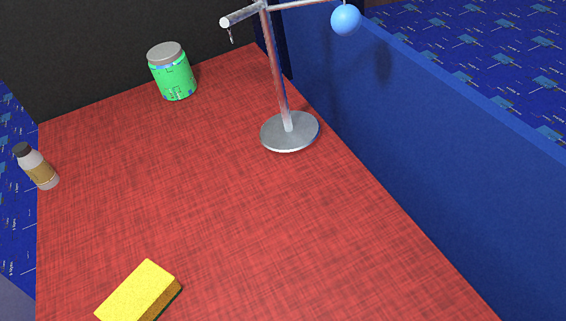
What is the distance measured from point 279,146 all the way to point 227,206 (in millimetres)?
154

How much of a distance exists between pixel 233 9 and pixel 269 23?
1.474ft

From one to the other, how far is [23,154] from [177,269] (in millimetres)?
388

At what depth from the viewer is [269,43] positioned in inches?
26.50

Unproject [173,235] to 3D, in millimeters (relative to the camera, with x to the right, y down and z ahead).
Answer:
(-183, 124, 694)

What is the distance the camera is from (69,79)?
993 millimetres

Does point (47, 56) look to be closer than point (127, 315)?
No

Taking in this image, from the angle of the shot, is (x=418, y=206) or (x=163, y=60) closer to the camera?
(x=418, y=206)

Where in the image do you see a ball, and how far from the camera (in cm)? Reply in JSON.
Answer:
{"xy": [346, 20], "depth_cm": 56.0}

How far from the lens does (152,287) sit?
0.59 metres

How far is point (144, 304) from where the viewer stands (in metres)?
0.57

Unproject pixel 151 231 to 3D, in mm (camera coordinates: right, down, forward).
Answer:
(-223, 120, 708)

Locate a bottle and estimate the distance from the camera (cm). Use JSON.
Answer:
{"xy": [35, 166], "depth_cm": 79.1}

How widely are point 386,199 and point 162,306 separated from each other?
14.81 inches

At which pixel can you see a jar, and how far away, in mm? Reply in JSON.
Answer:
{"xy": [171, 71], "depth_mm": 915}

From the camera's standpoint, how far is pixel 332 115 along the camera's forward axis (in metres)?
1.06

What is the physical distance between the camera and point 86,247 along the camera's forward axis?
0.71 metres

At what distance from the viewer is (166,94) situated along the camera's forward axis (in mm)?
960

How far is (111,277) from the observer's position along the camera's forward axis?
65.5cm

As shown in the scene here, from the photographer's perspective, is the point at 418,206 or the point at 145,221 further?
the point at 418,206
